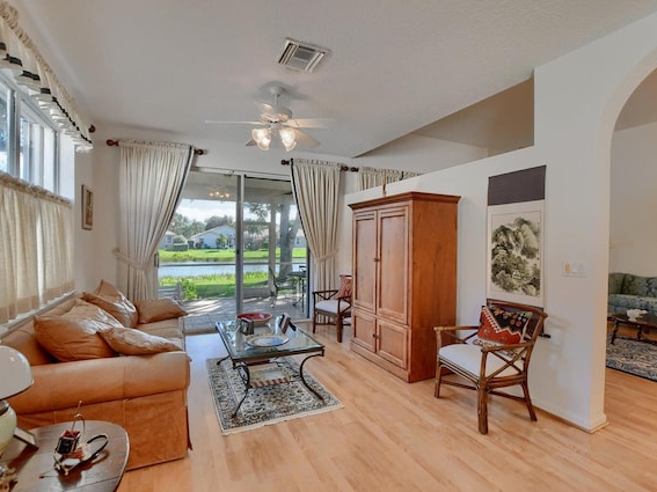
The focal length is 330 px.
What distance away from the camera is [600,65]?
234 centimetres

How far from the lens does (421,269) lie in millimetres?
3183

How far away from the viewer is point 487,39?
2.36 metres

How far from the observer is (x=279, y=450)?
215 centimetres

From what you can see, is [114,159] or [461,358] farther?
[114,159]

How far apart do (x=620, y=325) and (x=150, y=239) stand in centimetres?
711

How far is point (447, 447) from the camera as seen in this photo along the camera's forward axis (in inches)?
86.0

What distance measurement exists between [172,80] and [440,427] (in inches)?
146

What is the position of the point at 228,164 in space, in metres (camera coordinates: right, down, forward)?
(-1.49, -1.21, 4.94)

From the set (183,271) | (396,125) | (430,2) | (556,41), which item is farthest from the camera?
(183,271)

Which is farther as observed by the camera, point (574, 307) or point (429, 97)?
point (429, 97)

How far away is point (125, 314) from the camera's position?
3.16m

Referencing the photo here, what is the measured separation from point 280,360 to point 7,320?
91.0 inches

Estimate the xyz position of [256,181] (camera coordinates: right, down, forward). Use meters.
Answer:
(-1.13, -1.02, 5.21)

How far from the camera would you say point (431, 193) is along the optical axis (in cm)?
319

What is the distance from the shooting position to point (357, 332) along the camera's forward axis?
4008 millimetres

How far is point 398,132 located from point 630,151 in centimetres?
435

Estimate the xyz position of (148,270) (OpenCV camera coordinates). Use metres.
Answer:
(-2.45, 0.33, 4.50)

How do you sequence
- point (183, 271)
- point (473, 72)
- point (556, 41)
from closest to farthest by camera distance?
1. point (556, 41)
2. point (473, 72)
3. point (183, 271)

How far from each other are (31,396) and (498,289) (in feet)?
11.0

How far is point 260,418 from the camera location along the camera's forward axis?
251cm

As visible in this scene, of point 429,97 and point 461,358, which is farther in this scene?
point 429,97

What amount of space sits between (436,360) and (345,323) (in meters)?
2.23
